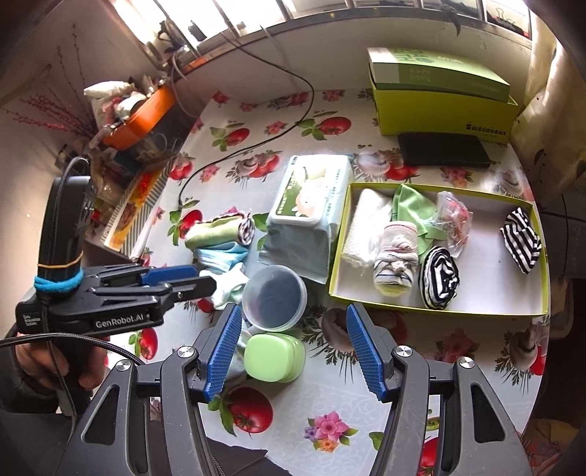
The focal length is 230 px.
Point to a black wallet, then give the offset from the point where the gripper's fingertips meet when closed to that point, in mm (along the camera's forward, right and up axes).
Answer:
[442,150], offset (153, 244, 197)

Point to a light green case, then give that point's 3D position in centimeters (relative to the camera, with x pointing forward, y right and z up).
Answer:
(273, 357), at (20.0, -1.8, -10.5)

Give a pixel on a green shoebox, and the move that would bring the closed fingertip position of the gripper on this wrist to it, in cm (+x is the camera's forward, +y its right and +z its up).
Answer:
(442, 99), offset (10.8, 23.6, 27.3)

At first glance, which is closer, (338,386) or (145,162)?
(338,386)

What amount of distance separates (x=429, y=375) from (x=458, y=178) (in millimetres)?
325

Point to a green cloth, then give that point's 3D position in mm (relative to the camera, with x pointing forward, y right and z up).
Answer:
(413, 209), at (246, 149, 49)

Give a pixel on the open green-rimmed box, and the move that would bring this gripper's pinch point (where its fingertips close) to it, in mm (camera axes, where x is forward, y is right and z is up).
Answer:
(435, 311), offset (56, 141, -26)

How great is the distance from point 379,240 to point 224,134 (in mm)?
491

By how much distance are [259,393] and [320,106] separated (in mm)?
569

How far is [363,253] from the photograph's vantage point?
0.248 metres

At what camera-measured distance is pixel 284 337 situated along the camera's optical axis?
0.218m

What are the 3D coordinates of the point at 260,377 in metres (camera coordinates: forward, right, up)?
(0.195, -0.032, -0.126)

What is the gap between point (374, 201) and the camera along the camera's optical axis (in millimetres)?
268

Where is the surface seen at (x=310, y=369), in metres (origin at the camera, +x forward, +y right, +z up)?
(0.237, 0.021, -0.141)

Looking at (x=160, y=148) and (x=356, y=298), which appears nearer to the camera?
(x=356, y=298)

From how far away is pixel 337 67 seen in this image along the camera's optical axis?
38.6cm

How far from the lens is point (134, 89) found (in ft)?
1.447

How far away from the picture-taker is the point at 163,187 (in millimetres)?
549

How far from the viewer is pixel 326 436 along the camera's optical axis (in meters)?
0.192

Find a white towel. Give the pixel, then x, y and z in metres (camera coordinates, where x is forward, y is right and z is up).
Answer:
(366, 227), at (0.257, 0.087, 0.026)

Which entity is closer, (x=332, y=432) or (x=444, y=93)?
(x=332, y=432)

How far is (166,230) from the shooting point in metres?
0.450

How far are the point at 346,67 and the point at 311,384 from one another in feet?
1.964
